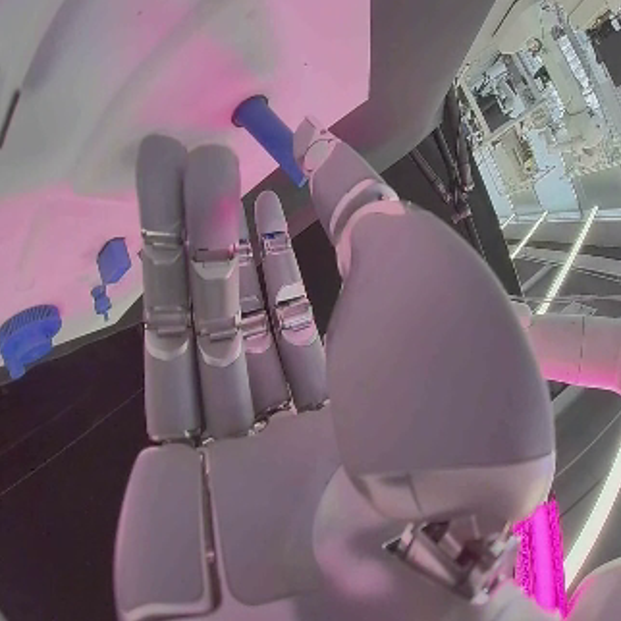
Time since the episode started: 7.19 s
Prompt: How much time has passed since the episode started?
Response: 7.19 s

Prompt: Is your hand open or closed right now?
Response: Open

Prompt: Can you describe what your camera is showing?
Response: My grey robotic hand is held near a pale, pink-tinted surface with blue parts on it, and there is bright strip lighting and cluttered equipment in the background.

Prompt: Who's farther from the camera here, point (172, 112) or the blue peg at (267, 134)?
Response: the blue peg at (267, 134)

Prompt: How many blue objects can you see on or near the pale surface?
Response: There are three blue objects.

Prompt: Which is farther away in this picture, point (388, 139) or point (193, 114)?
Response: point (388, 139)

Prompt: The blue peg at (267, 134) to point (172, 112), how far?
Response: 4.6 centimetres

